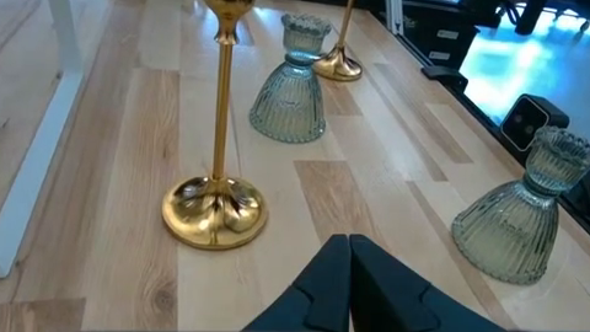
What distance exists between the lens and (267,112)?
360mm

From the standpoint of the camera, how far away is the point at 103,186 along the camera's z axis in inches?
10.99

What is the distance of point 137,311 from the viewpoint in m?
0.210

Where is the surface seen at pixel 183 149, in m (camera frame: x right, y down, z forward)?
(-0.089, -0.013, 0.327)

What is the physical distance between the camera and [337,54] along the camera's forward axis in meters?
0.492

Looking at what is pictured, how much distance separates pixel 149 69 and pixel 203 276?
267mm

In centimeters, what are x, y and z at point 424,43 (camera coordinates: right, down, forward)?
(27.0, -25.3, 82.4)

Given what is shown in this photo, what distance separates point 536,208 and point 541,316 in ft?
0.238

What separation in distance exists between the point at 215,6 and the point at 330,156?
19.2 cm

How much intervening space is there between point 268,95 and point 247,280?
0.180 metres

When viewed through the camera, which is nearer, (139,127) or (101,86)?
(139,127)

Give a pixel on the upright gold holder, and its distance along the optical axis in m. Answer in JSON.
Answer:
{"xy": [221, 98], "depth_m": 0.222}

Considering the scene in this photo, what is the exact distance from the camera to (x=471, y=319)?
5.9cm

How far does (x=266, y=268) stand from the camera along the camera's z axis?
0.246 m

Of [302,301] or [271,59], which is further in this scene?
[271,59]

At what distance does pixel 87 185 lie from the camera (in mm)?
278

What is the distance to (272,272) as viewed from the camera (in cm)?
24.5

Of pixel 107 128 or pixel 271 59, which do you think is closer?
pixel 107 128
